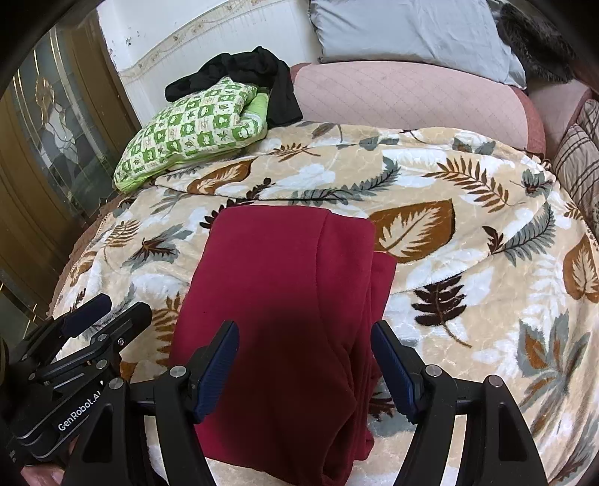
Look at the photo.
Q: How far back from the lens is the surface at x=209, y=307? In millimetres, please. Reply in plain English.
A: The surface at x=209, y=307 sits 187 millimetres from the camera.
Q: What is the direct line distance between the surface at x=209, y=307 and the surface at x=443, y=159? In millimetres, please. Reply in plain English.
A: As the crow flies, the surface at x=209, y=307 to the surface at x=443, y=159 is 441 millimetres.
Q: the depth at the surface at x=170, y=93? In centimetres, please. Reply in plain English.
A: The z-distance from the camera to the surface at x=170, y=93 is 45.8 centimetres.
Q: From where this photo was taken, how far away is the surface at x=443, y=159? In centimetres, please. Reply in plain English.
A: From the viewpoint of this photo, the surface at x=443, y=159 is 33.7 centimetres away.
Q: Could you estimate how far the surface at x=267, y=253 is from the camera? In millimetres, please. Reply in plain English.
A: The camera sees the surface at x=267, y=253 at a depth of 210 millimetres.
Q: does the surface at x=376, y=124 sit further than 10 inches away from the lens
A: Yes.
